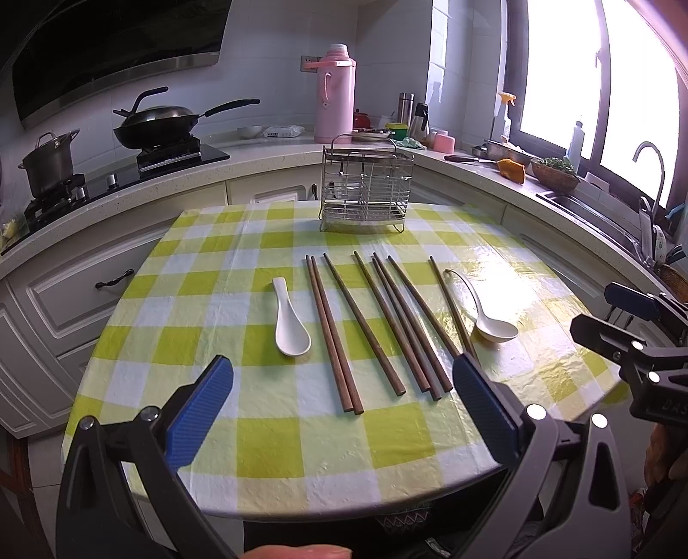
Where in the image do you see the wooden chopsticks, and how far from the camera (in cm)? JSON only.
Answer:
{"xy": [391, 319], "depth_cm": 30.9}

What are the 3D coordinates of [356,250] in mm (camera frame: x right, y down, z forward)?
(22, -53, 431)

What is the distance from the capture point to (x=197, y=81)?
0.747 metres

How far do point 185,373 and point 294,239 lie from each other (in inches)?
11.56

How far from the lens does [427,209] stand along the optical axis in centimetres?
62.2

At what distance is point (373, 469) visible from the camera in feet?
0.583

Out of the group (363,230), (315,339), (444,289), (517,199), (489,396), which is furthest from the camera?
(517,199)

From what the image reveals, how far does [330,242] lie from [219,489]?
0.395 m

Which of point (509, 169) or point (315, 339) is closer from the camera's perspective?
point (315, 339)

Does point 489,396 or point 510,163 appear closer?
point 489,396

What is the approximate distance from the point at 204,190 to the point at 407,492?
0.688 metres

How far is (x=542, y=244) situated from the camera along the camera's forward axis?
22.00 inches

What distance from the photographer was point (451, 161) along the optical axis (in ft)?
2.406

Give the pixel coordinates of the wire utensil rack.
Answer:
(366,189)

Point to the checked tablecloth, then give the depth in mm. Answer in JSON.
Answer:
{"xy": [267, 439], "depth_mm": 193}

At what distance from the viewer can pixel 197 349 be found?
0.257 metres

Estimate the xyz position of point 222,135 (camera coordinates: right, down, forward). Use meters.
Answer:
(-0.529, -0.654, 0.955)

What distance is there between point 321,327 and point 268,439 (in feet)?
0.458

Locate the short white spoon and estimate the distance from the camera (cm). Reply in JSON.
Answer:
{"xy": [289, 323], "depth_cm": 28.8}

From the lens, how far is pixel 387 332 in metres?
0.299

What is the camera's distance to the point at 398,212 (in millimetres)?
482
